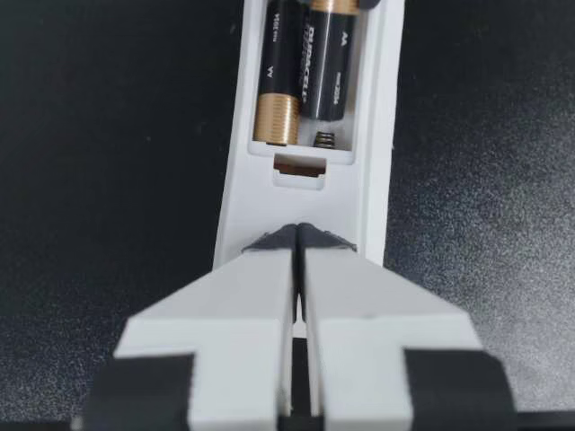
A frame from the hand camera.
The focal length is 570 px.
Pixel <269, 33> sits 20 centimeters from the camera.
Measured point to point, pixel <327, 29> and pixel <77, 210> are 12 centimeters apart.
Pixel <327, 29> appears at a camera distance of 18 centimeters.
As far as I can tell, pixel <430, 178> is 22 centimeters from the camera.
